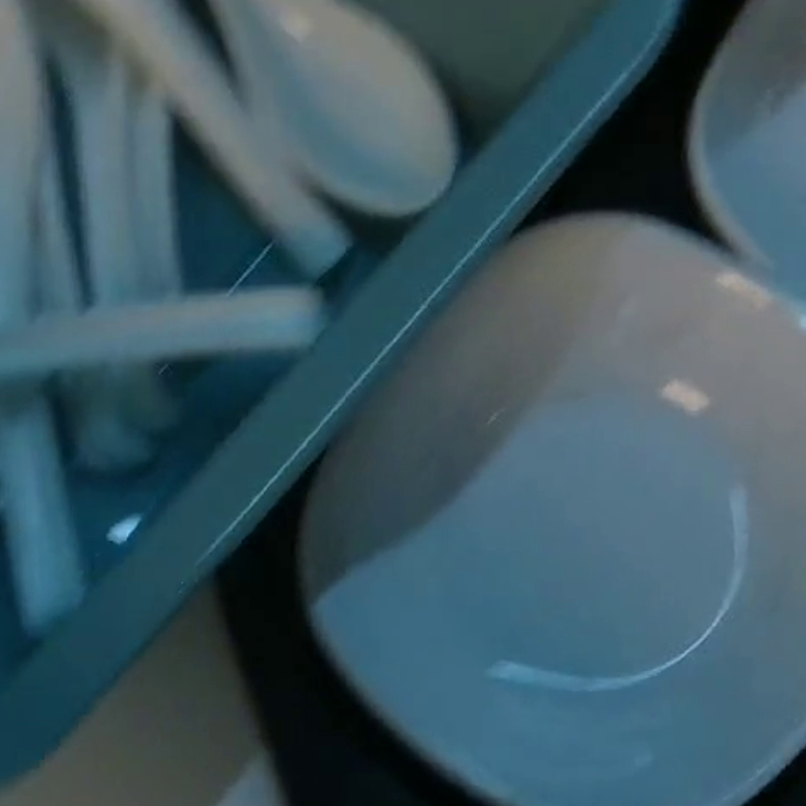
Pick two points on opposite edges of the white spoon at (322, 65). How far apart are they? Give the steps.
Physical size ≈ 3.9 cm
Endpoints: (259, 124), (376, 17)
Size in the image = √((376 - 259)² + (124 - 17)²) = 159 px
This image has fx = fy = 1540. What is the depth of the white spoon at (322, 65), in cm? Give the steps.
Distance from the camera = focal length × physical size / size in the image = 1540 × 3.9 / 159 = 37.8 cm
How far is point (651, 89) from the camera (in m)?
0.370
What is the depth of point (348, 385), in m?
0.284
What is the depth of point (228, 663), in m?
0.365
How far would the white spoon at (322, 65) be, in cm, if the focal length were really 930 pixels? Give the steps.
Distance from the camera = focal length × physical size / size in the image = 930 × 3.9 / 159 = 22.8 cm
